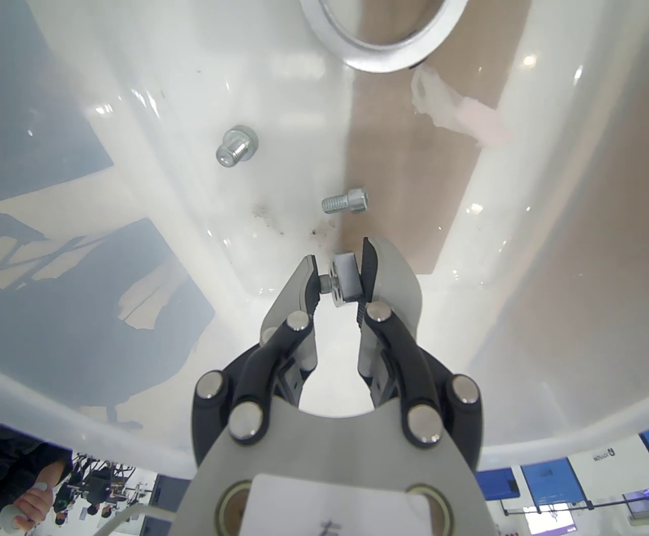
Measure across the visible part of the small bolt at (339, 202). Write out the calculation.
Actual size ≈ 2.2 cm
Edges: (322, 206), (368, 198)
Size in pixels = √((368 − 322)² + (206 − 198)²) = 47 px
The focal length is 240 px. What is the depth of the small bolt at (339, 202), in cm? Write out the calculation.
Depth = focal length × actual size ÷ size in pixels = 240 × 2.2 ÷ 47 = 11.2 cm
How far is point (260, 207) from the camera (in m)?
0.122
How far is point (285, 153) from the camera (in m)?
0.105
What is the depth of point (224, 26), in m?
0.075
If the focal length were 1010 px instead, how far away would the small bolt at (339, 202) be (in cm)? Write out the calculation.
Depth = focal length × actual size ÷ size in pixels = 1010 × 2.2 ÷ 47 = 47.3 cm
